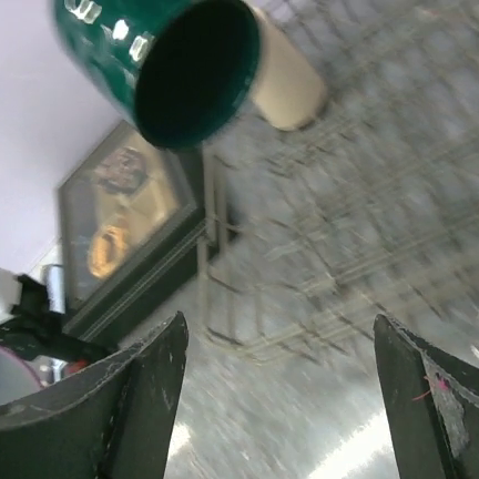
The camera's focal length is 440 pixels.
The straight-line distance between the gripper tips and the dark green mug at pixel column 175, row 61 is 21.4 cm.
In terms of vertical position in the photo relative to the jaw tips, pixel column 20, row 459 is further down.
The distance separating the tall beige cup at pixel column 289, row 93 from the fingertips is 42.8 cm.
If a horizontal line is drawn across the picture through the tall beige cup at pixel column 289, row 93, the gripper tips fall below it.
